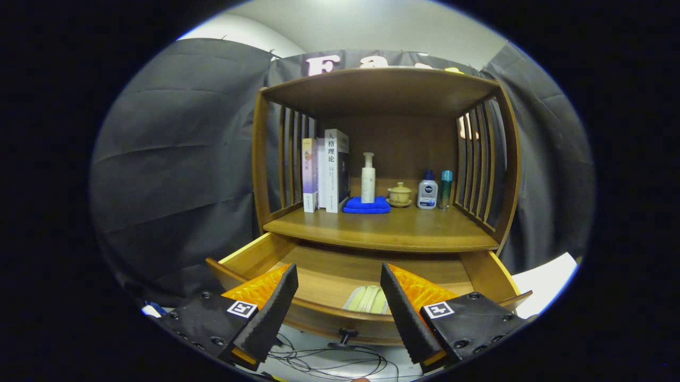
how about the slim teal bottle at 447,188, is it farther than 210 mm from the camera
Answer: yes
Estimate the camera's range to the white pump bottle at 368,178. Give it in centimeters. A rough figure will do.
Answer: about 53 cm
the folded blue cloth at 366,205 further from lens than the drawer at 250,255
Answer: yes
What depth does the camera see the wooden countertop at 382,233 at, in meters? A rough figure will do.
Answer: about 0.34 m
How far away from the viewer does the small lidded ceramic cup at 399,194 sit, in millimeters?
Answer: about 518 mm
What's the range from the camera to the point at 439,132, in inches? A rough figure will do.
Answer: about 20 in
